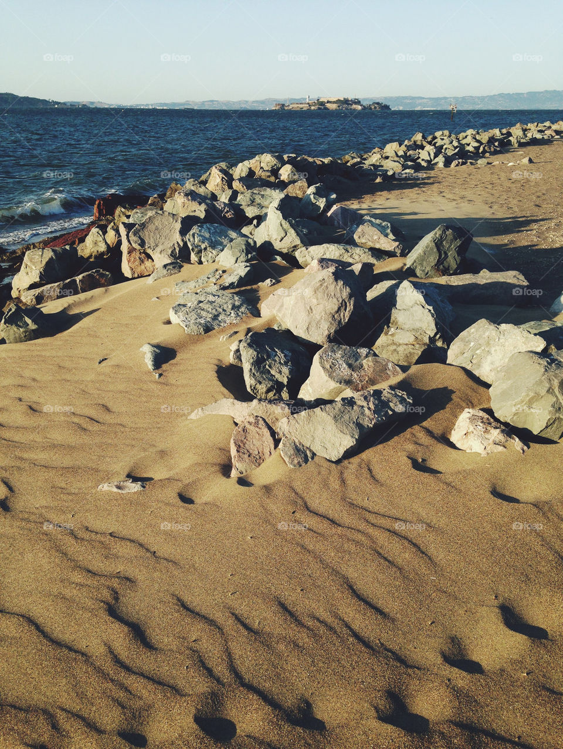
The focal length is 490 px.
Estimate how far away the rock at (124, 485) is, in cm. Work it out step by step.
Edges: (97, 488), (145, 484)
True size ≈ 37.1 cm
Size in the image = √((145 - 97)² + (488 - 484)²) = 48 px
Depth = focal length × true size / size in the image = 490 × 37.1 / 48 = 378.7 cm
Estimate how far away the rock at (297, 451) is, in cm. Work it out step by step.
Edges: (282, 437), (313, 458)
True size ≈ 28.8 cm
Size in the image = √((313 - 282)² + (458 - 437)²) = 37 px
Depth = focal length × true size / size in the image = 490 × 28.8 / 37 = 381.4 cm
